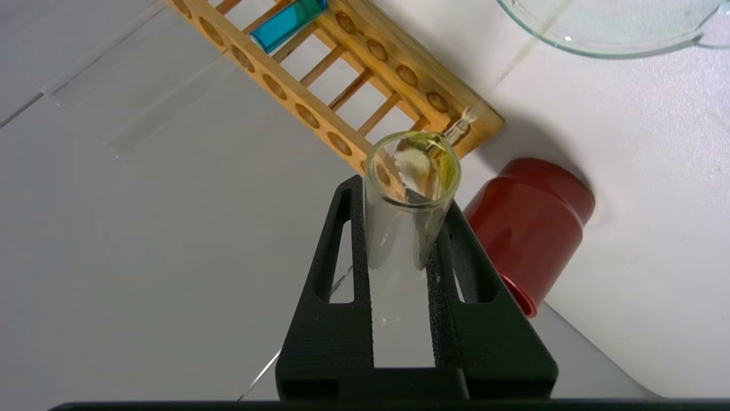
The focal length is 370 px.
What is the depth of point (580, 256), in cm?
32.3
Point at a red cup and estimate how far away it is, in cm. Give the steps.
Pixel: (528, 212)
Edges: (474, 198), (570, 257)
Apparent span = √((570 - 474)² + (257 - 198)²) = 113 px
Physical span ≈ 7.3 cm
Distance = focal length · physical span / apparent span = 370 · 7.3 / 113 = 23.9 cm
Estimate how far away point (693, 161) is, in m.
0.179
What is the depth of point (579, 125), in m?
0.211
